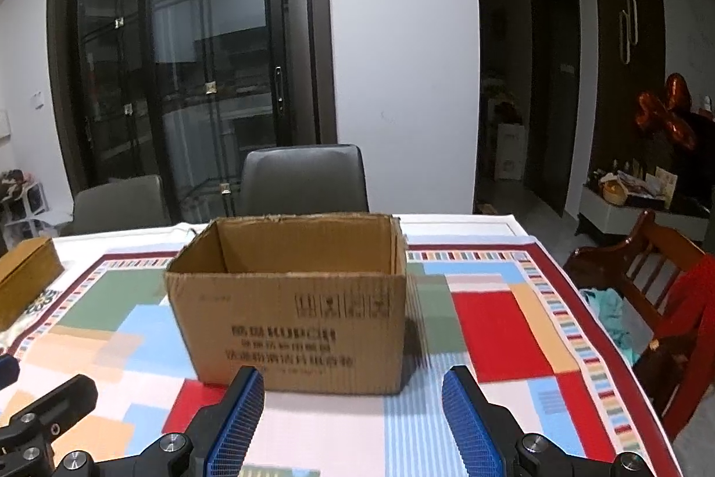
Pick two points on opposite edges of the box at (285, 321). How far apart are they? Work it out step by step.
True size: about 20.5 cm
Opposite edges: (285, 216), (285, 390)
Size in the image = 390 - 216 = 174 px
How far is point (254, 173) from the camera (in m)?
1.036
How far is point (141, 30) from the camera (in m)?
1.220
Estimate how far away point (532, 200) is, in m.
2.904
